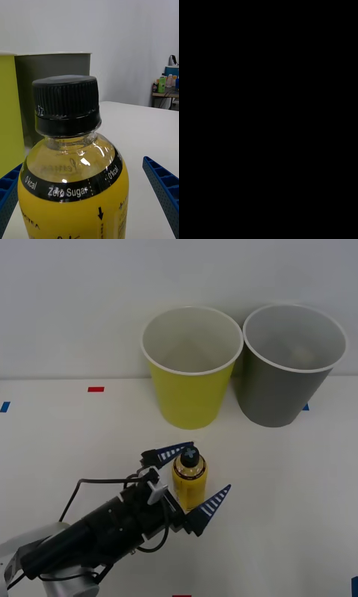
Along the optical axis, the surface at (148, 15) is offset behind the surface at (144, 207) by 86.0 cm.
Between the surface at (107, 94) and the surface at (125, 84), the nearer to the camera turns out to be the surface at (107, 94).
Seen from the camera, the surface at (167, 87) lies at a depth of 181.4 cm.
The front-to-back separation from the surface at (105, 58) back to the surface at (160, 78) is 80.0 cm.
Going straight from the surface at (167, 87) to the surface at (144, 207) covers 188.4 cm.
